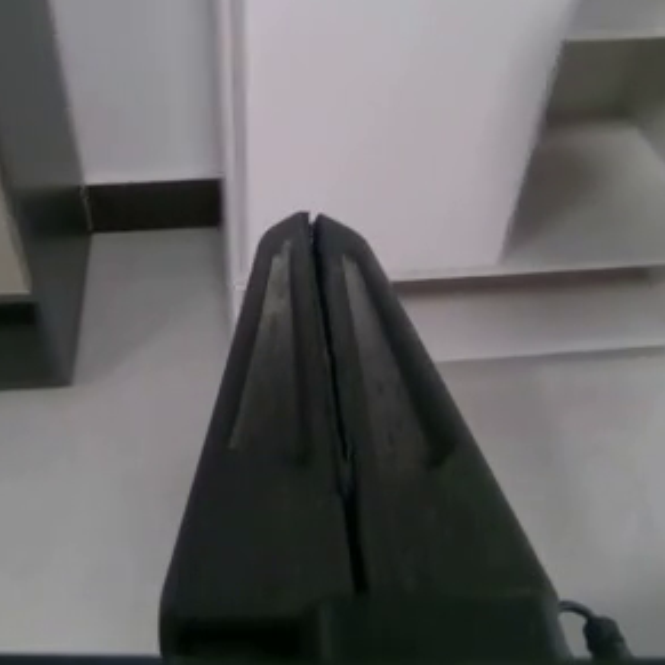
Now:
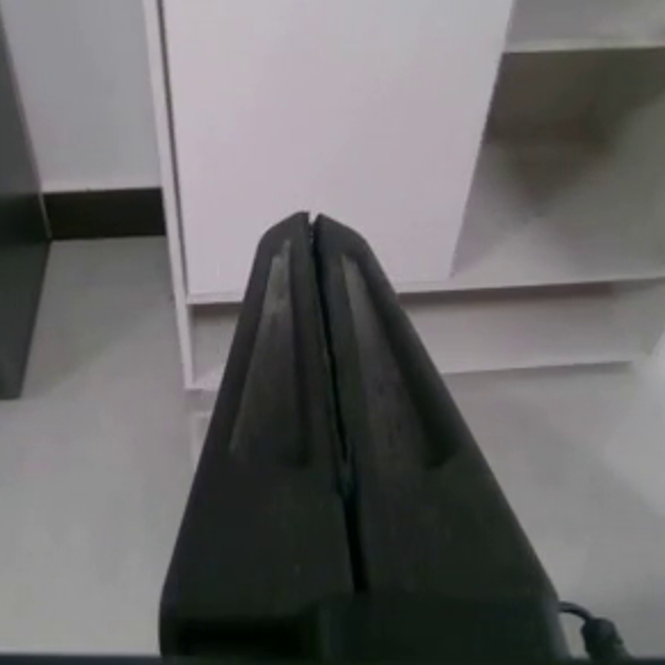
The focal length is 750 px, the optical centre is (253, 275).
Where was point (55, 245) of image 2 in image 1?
[97, 237]
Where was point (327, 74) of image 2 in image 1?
[390, 63]
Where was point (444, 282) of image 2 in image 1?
[493, 267]
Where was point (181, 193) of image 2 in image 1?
[246, 181]
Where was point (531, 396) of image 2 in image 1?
[573, 380]
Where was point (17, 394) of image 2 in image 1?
[69, 382]
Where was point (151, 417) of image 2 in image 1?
[203, 402]
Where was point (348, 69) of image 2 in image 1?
[410, 58]
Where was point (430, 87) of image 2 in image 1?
[489, 75]
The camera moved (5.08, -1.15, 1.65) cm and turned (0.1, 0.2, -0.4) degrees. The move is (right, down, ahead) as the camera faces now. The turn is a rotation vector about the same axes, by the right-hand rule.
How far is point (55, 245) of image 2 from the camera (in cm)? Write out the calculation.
Same point in image 1: (97, 237)
Lens distortion: small
Corrected for the turn = (97, 237) rotated by (-0.1, -0.2, 0.4) degrees = (95, 237)
Shift in x = 95 − 55 = 40 px
Pixels from centre = 95 − 253 = -158 px
Depth = (focal length × move right − pixels from centre × move ahead) / shift = (750 × 5.08 − (-158) × 1.65) / 40 = (3810 − (-260.7)) / 40 = 4070.7 / 40 = 101.8 cm
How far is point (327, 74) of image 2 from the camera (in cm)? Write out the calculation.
Same point in image 1: (390, 63)
Lens distortion: small
Corrected for the turn = (390, 63) rotated by (-0.1, -0.2, 0.4) degrees = (389, 65)
Shift in x = 389 − 327 = 62 px
Pixels from centre = 389 − 253 = 136 px
Depth = (focal length × move right − pixels from centre × move ahead) / shift = (750 × 5.08 − 136 × 1.65) / 62 = (3810 − 224.4) / 62 = 3585.6 / 62 = 57.8 cm
